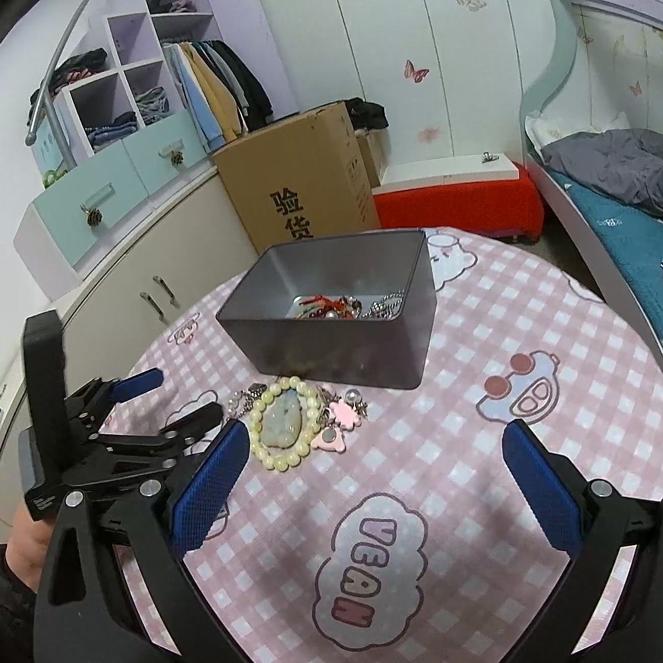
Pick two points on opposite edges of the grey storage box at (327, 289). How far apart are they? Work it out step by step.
True size ~ 11.4 cm
Edges: (320, 380), (332, 236)
Size in the image = sqrt((332 - 320)**2 + (380 - 236)**2) = 144 px
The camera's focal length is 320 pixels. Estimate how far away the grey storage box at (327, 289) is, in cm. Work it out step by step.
Depth = focal length * true size / size in the image = 320 * 11.4 / 144 = 25.3 cm
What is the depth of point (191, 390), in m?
0.265
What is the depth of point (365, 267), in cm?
26.1
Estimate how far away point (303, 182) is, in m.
0.949
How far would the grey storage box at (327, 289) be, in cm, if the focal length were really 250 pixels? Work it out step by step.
Depth = focal length * true size / size in the image = 250 * 11.4 / 144 = 19.8 cm
